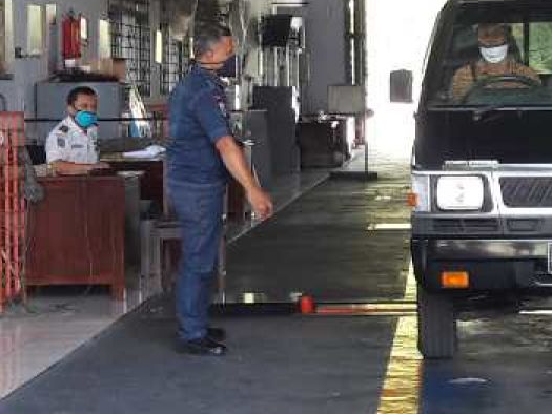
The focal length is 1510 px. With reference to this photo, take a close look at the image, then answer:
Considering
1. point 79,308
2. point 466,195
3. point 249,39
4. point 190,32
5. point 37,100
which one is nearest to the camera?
point 466,195

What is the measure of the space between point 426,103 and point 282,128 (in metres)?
19.5

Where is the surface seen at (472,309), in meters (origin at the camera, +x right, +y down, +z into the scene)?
(1.02, 0.53, 7.81)

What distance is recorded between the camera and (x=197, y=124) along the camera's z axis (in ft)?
27.2

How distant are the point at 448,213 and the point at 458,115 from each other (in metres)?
0.58

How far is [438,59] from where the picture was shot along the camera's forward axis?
7.97 meters

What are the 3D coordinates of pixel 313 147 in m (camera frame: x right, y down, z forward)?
(0.71, -1.12, 28.45)

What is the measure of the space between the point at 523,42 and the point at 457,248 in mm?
1387

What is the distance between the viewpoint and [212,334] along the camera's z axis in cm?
879

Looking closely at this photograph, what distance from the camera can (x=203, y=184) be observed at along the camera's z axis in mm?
8343

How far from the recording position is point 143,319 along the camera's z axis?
9.96 meters

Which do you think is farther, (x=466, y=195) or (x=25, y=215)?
(x=25, y=215)

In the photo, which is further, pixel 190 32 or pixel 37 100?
pixel 190 32

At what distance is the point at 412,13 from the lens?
48.1m

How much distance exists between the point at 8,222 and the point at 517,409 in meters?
4.67

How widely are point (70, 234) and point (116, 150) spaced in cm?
381

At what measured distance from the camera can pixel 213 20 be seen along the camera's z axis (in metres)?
26.9

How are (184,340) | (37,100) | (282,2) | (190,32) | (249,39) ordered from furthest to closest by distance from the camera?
1. (282,2)
2. (249,39)
3. (190,32)
4. (37,100)
5. (184,340)

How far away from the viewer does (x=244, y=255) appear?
13676mm

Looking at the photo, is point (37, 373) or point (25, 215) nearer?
point (37, 373)

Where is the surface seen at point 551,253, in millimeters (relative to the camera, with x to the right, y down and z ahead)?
(1315, 225, 7147)

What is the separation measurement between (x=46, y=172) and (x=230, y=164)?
3.73 m

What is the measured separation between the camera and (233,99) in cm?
2861
